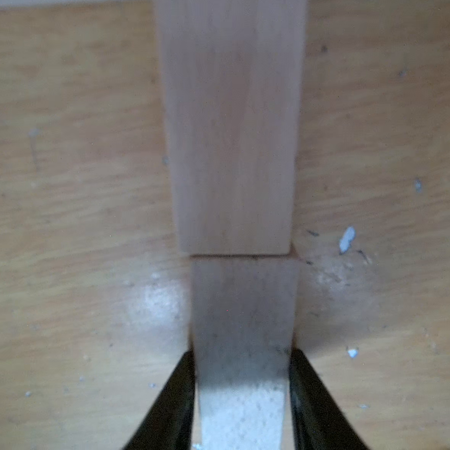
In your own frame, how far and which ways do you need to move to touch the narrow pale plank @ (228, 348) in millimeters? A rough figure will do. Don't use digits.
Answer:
Left three millimetres, up thirteen millimetres and back four millimetres.
